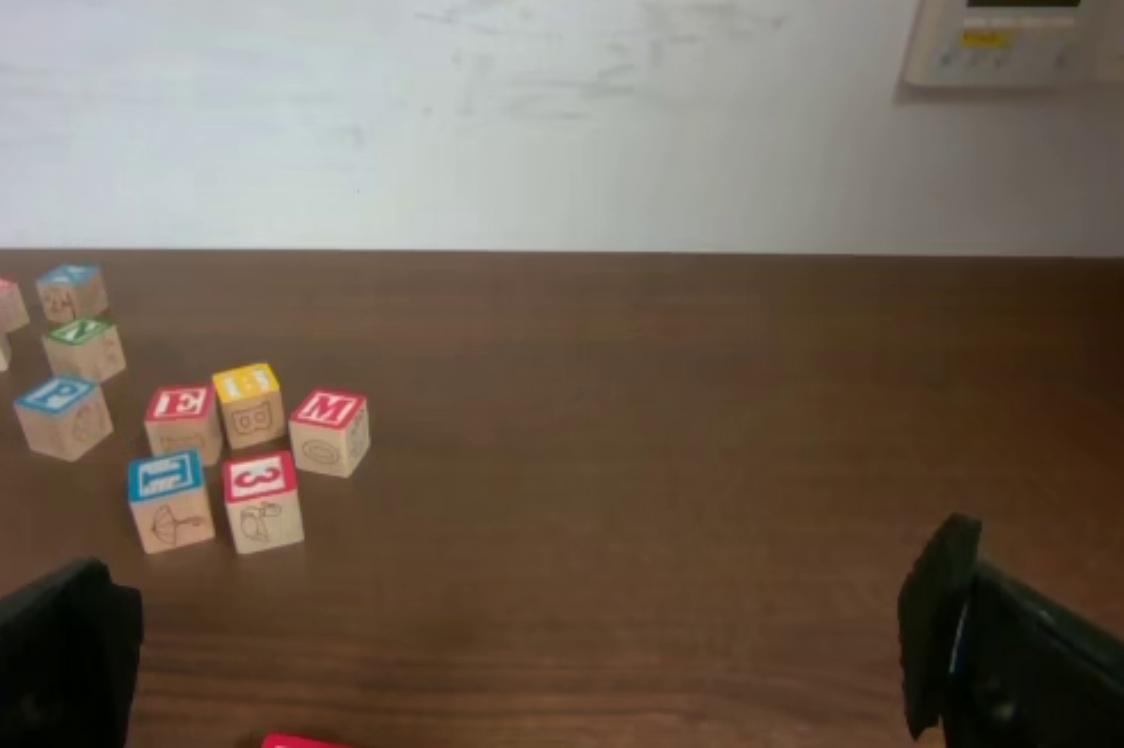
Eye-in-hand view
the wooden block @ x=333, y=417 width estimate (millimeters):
37
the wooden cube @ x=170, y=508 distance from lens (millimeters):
323
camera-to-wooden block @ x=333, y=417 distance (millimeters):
369
